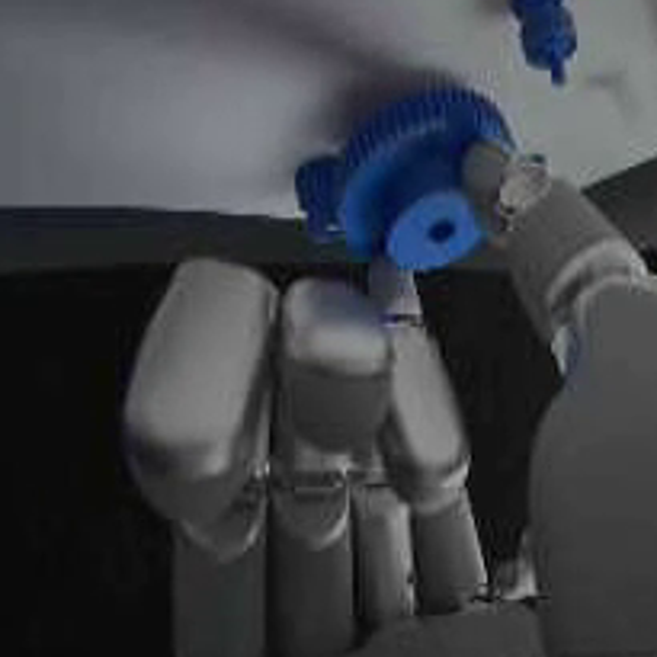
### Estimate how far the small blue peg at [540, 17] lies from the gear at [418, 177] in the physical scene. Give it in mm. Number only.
51

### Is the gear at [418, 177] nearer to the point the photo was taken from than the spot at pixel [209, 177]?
Yes.

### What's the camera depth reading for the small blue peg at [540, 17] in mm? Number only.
82

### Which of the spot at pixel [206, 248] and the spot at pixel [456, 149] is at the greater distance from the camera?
spot at pixel [206, 248]

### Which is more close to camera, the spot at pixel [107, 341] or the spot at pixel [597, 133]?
spot at pixel [597, 133]

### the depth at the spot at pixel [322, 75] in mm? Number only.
114

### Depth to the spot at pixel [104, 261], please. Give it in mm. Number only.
207

